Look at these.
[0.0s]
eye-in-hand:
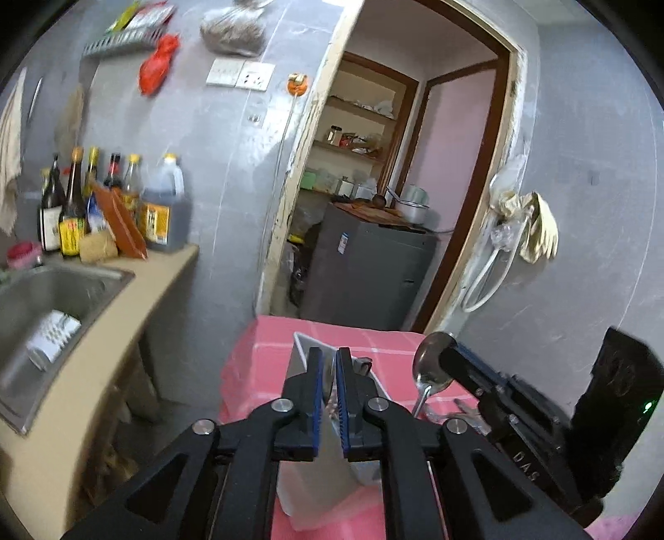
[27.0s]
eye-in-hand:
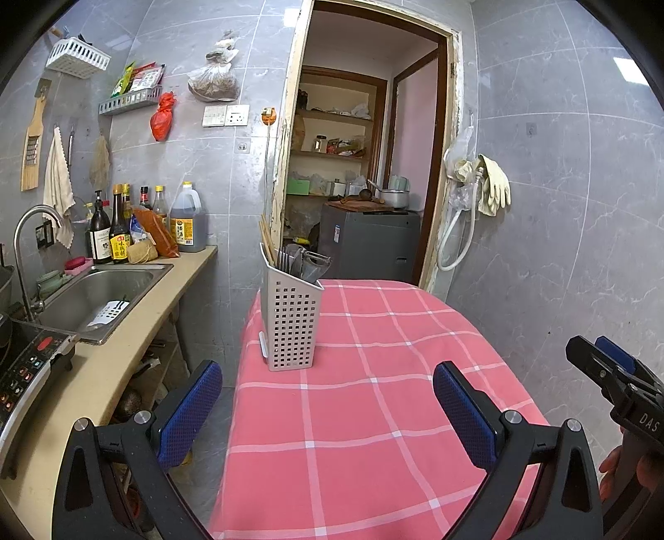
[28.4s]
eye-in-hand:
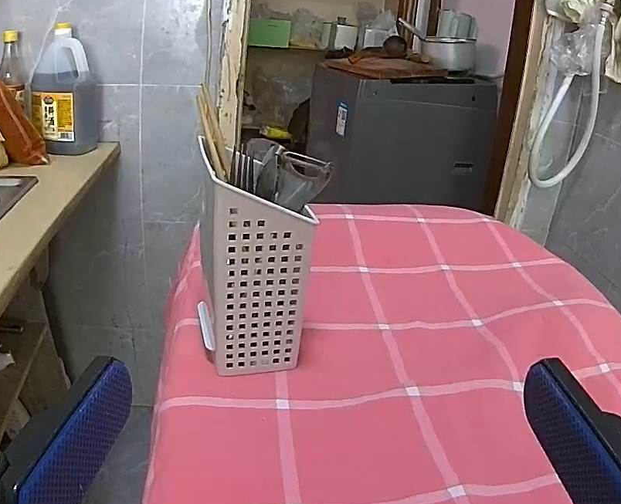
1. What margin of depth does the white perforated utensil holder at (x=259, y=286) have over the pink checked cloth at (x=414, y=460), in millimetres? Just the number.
47
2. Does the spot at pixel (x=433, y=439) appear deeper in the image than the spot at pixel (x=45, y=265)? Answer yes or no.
no
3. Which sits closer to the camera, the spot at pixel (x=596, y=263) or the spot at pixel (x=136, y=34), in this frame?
spot at pixel (x=136, y=34)
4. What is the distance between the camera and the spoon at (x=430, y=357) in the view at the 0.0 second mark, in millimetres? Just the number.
165
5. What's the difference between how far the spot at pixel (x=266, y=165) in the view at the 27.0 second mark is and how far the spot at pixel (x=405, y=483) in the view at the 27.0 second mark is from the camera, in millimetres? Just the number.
632
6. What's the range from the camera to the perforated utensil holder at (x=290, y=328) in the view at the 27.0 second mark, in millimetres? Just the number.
345
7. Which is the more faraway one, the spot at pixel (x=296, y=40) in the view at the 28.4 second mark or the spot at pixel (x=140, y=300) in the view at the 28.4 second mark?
spot at pixel (x=296, y=40) in the view at the 28.4 second mark
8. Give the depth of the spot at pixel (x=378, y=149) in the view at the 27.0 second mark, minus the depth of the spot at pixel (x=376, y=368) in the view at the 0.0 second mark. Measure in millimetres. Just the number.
1548
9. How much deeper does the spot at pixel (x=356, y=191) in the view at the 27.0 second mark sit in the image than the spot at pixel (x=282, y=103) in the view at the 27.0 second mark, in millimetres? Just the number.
1315
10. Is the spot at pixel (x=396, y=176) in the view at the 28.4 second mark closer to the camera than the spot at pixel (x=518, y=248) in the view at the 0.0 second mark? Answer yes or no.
no
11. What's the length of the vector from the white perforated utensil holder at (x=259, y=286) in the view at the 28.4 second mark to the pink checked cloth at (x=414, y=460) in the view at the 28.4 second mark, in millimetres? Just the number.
164
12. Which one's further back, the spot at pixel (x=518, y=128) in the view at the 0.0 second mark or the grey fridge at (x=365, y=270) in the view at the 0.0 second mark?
grey fridge at (x=365, y=270) in the view at the 0.0 second mark
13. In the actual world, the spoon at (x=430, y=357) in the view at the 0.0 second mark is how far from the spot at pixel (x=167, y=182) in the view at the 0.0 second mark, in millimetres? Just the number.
649
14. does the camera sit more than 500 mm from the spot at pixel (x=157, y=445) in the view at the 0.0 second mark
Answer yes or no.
yes
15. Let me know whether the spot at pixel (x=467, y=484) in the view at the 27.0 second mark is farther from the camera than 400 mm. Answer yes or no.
no
